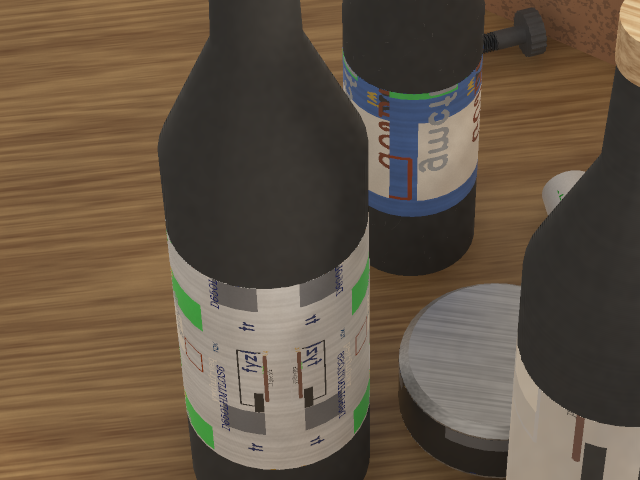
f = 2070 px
Q: How much distance separates the camera from the bolt at <520, 34>? Roughly is fine. Tell me briefly.
A: Roughly 1035 millimeters from the viewpoint.
Q: How far from the surface at <90, 292> is the bolt at <520, 34>? Roughly is fine. Tell me briefly.
A: ~257 millimeters
Q: What distance separates the surface at <222, 310> from the surface at <603, 468>? Roughly is fine. Tell me briefly.
A: Roughly 150 millimeters.
Q: Judging from the image, how far is the surface at <201, 196> from the surface at <427, 237>? Roughly is fine. Tell me briefly.
A: roughly 227 millimeters
Q: Please tell me the depth of the surface at <201, 196> as seen from the camera. Roughly is fine. Tell me briefly.
A: Looks like 723 millimeters.
Q: What is the Euclidean distance between the surface at <489, 394> and the surface at <595, 422>? Roughly is fine. Answer in a sentence.
A: The distance is about 156 millimeters.
Q: Give the depth of the surface at <427, 237> relative to the camera. Roughly is fine. Answer in a sentence.
A: That's 931 millimeters.
Q: Tell me if the surface at <595, 422> is nearer to the camera than 400 millimeters. Reply YES or NO.
A: NO
